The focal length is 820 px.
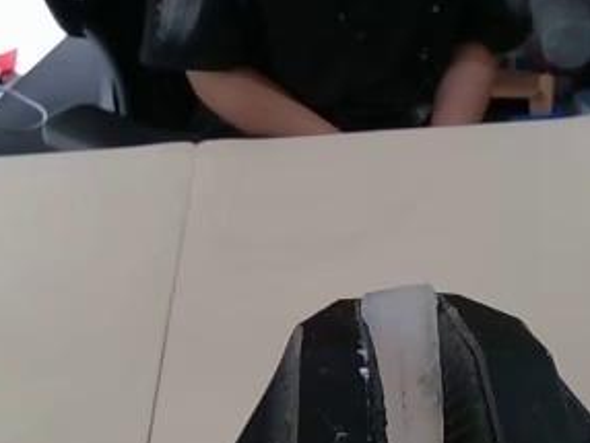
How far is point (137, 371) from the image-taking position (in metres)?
0.437

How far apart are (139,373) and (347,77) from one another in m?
0.634

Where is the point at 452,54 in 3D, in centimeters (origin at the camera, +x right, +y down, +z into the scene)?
(20.1, -21.2, 104.4)

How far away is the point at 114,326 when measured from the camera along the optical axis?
47.1 cm

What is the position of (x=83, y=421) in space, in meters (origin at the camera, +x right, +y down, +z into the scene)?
(-0.106, 0.101, 0.408)

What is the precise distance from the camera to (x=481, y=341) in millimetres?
82

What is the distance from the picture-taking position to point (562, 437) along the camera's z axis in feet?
0.220

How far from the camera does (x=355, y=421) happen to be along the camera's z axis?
0.070 meters

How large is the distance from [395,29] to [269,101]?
0.562 ft

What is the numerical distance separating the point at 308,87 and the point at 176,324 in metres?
0.585

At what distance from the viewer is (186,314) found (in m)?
0.477

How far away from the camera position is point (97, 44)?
110.0 cm

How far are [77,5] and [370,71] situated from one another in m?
0.394

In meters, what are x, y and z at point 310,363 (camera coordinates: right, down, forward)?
(0.002, 0.014, 0.079)

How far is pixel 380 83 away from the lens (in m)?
1.013

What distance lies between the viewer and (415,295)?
9.5 centimetres
